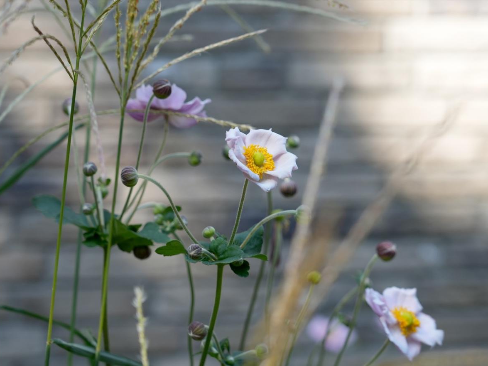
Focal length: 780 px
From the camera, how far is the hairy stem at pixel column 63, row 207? approximately 22.0 in
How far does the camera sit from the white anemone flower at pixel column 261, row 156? approximately 24.2 in
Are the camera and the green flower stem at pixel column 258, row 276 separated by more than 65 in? no
